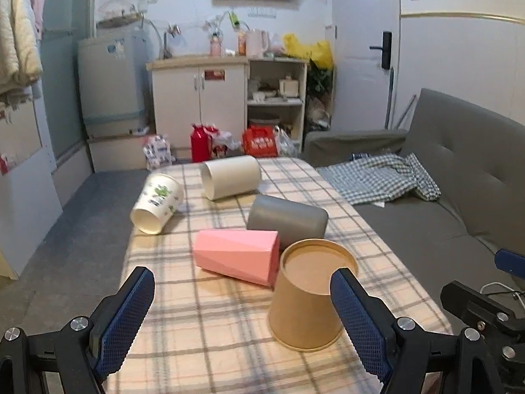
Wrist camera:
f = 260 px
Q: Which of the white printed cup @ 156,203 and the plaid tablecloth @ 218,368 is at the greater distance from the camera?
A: The white printed cup.
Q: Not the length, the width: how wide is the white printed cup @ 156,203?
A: 6.5 centimeters.
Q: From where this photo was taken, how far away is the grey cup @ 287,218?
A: 33.4 centimeters.
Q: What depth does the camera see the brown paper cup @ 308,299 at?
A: 19.9 centimeters.
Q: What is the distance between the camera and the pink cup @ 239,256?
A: 29.1 centimeters.
